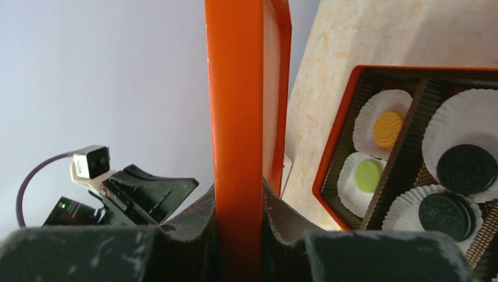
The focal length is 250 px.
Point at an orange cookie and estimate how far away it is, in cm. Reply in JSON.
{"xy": [389, 120], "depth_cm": 32.3}
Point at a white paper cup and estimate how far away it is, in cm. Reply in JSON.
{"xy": [401, 220], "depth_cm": 28.3}
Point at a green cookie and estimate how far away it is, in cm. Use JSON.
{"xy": [369, 168], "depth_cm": 34.7}
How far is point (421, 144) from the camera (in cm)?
26.9
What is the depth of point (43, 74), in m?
0.618
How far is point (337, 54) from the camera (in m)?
0.490
